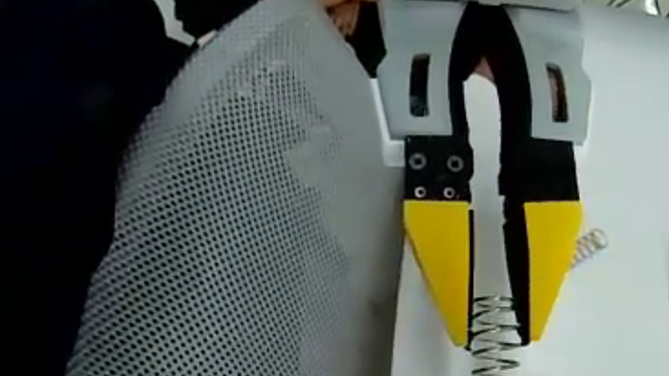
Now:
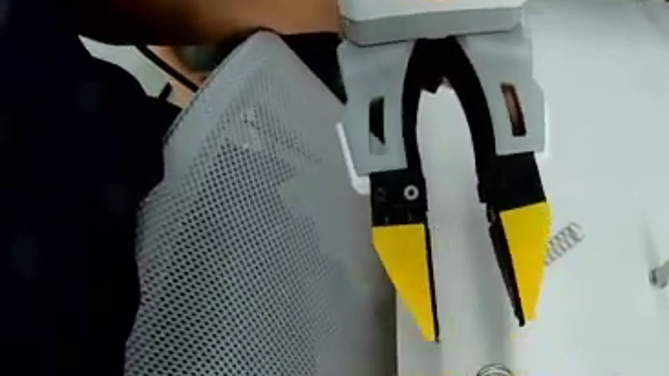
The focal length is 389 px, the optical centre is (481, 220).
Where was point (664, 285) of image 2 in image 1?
out of view
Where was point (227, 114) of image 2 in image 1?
[245, 60]
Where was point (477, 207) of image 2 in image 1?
[496, 200]
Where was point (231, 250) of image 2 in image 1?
[226, 207]
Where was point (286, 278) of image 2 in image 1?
[281, 248]
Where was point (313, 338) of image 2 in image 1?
[303, 319]
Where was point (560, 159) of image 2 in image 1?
[587, 163]
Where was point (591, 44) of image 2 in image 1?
[625, 55]
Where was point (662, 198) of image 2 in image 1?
out of view
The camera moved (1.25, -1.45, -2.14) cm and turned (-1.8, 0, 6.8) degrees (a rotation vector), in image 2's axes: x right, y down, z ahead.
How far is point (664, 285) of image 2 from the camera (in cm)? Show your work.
Same point in image 1: out of view, so can't triangulate
Estimated depth ~ 27.3 cm
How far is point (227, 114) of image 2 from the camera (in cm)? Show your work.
Same point in image 1: (245, 60)
Lens distortion: too large to triangulate
Estimated depth ~ 19.4 cm
